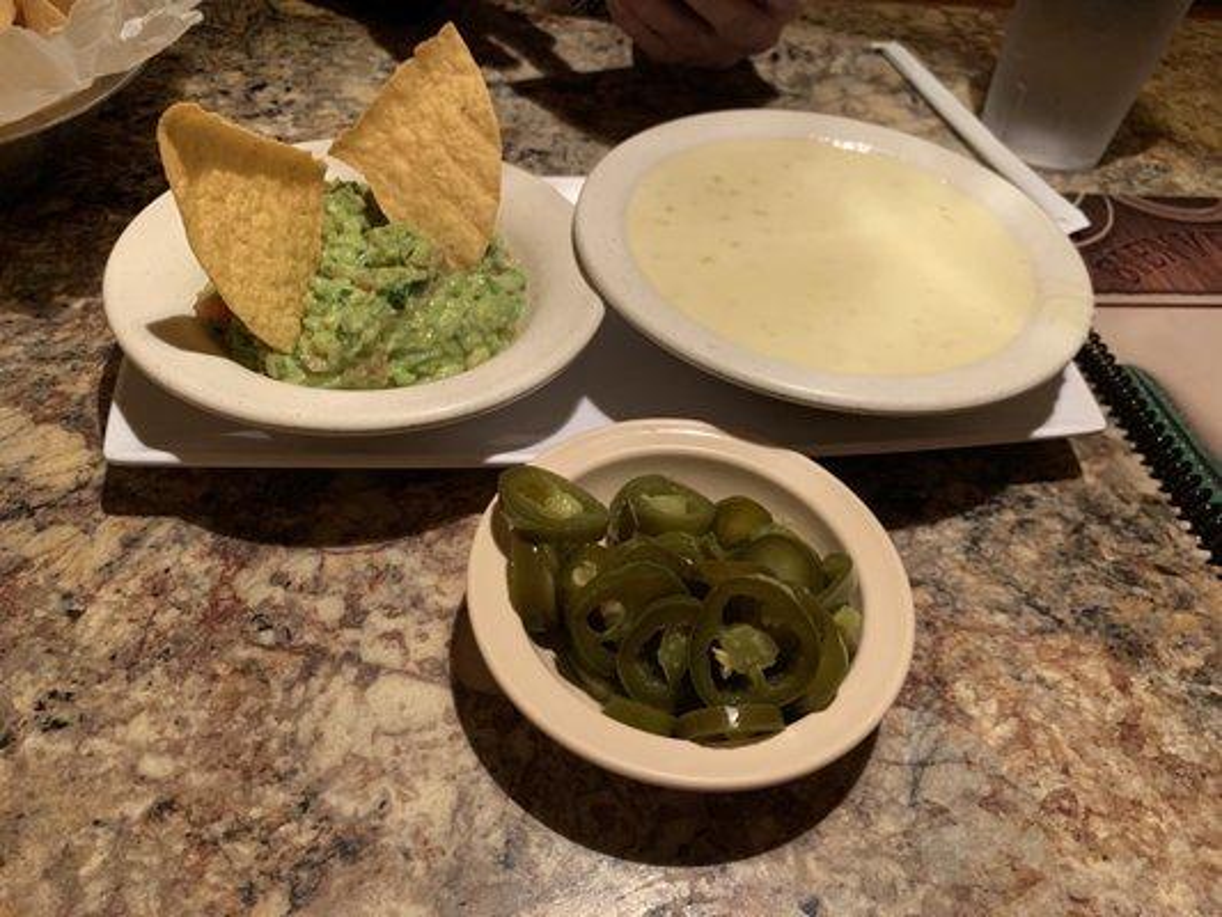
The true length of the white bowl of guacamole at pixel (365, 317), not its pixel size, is 0.15m.
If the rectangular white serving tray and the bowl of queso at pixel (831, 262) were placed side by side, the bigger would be the rectangular white serving tray.
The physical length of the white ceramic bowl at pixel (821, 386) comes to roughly 0.17m.
